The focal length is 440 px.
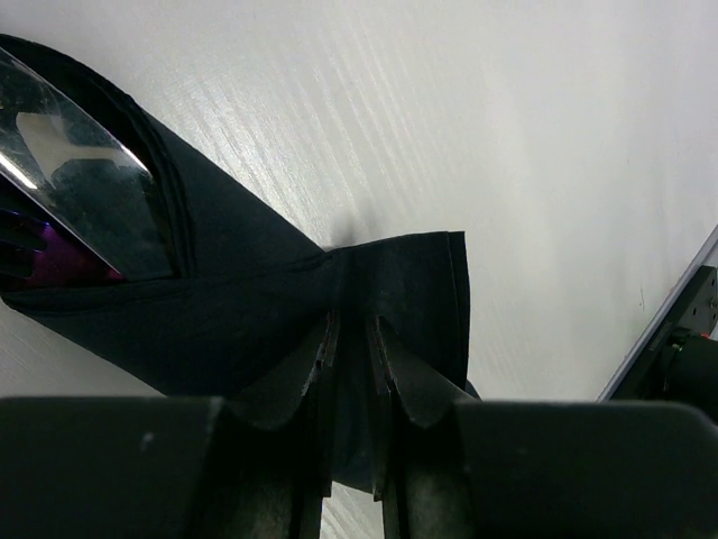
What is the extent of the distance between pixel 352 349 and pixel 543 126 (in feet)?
0.496

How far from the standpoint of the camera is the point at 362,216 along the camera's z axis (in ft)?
0.526

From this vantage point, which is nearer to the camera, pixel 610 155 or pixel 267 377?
pixel 267 377

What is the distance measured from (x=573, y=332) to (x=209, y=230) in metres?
0.234

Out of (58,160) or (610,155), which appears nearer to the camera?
(58,160)

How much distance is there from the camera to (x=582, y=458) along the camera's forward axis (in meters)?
0.032

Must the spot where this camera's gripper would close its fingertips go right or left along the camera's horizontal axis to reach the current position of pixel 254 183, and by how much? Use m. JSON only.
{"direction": "left", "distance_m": 0.029}

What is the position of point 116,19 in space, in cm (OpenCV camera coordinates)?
(-5.9, -6.1, 10.6)

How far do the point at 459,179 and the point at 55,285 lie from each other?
14.8 cm

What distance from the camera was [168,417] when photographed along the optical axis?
0.034 meters

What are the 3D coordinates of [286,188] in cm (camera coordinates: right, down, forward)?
(-2.3, -2.7, 14.1)

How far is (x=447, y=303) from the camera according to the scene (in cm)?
14.2

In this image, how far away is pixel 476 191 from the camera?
0.194m

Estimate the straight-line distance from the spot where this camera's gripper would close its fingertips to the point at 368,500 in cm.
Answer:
8.7

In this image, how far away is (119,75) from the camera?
108 millimetres

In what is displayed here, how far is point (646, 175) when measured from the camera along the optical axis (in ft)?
0.957

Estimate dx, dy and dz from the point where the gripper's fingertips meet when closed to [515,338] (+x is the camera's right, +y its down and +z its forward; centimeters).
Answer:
(8.5, 1.7, 8.2)

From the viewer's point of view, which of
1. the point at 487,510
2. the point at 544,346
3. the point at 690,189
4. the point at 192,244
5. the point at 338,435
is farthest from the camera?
the point at 690,189

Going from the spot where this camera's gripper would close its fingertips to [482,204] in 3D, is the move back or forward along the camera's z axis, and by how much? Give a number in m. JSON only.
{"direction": "forward", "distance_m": 0.049}

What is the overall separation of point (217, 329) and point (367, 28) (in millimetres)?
110

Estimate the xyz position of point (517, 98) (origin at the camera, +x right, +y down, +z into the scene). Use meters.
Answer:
(0.072, -0.079, 0.200)

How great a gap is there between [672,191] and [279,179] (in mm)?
316

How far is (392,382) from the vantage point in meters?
0.090

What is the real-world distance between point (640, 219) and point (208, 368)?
0.298 metres

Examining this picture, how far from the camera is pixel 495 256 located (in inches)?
8.28

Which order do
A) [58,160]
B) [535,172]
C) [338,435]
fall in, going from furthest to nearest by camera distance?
1. [535,172]
2. [338,435]
3. [58,160]

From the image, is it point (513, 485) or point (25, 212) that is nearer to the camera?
point (513, 485)
